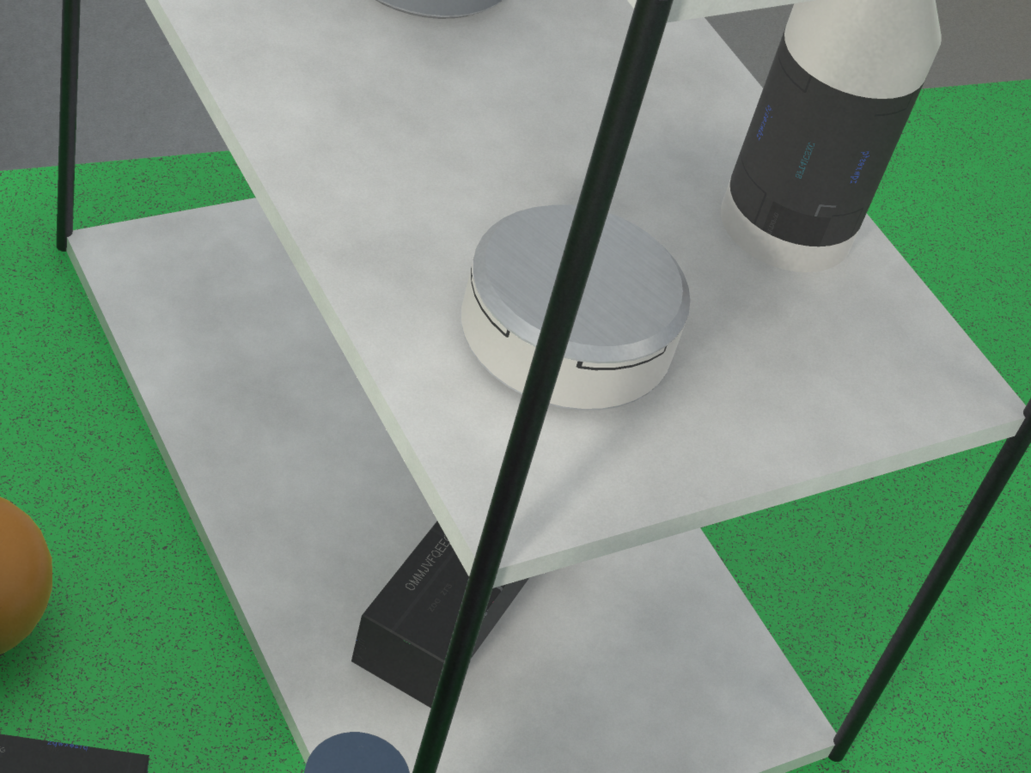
**Question:** In three-dimensional space, how far apart are pixel [217, 145] and the can located at [609, 318]?
**Answer:** ~175.9 centimetres.

**Question:** what's the real distance pixel [198, 239] to pixel [468, 738]
**Answer:** ~35.8 centimetres.

**Question:** Could you estimate how far the can located at [609, 318] is from the camera?
**Answer:** ~70.4 centimetres.

**Question:** What is the distance between the camera and pixel [524, 145]?
**Answer:** ~81.9 centimetres.

**Question:** which one closer to camera, pixel [198, 239] or pixel [659, 160]?
**Answer:** Pixel [659, 160].

